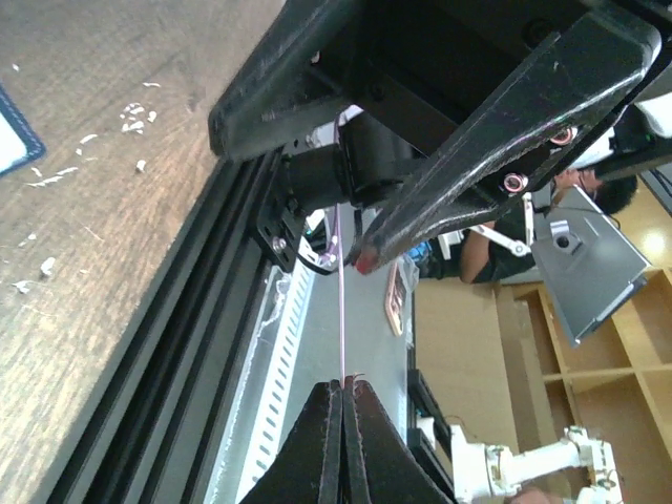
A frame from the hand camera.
viewer distance to pixel column 41, row 397:
18.0cm
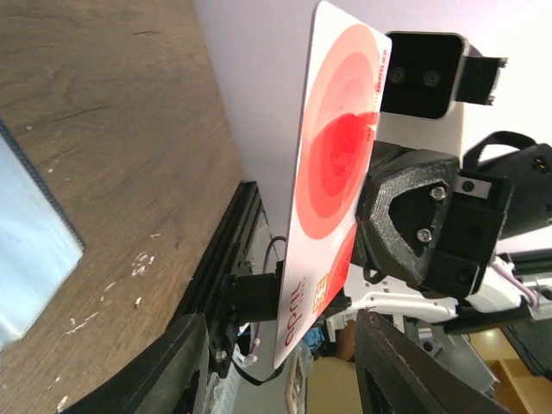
viewer distance to pixel column 410, row 195:
16.2cm
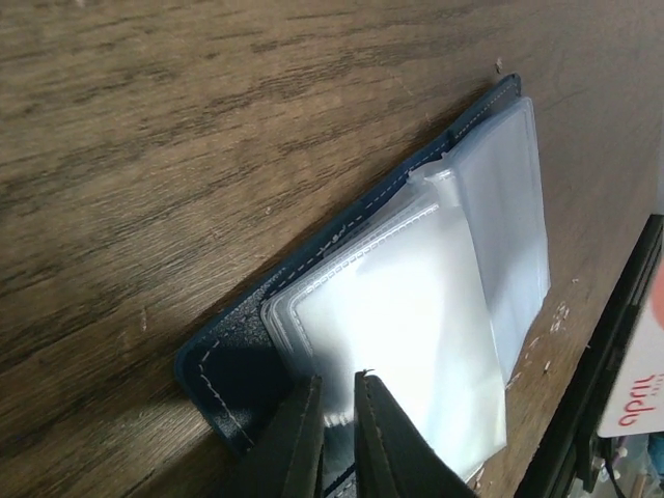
viewer distance to pixel column 78, row 263:
6.3cm
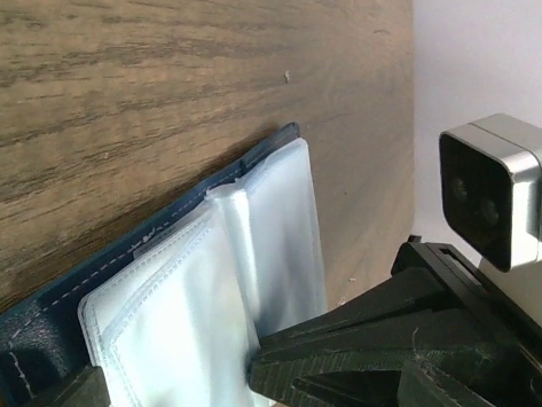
viewer distance to pixel column 228, row 218:
14.1cm
